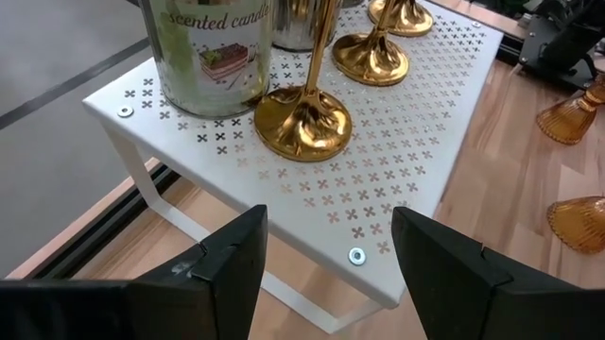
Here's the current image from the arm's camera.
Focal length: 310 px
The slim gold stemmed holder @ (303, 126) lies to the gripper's left.
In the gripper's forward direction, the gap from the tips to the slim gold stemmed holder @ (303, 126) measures 10 centimeters.
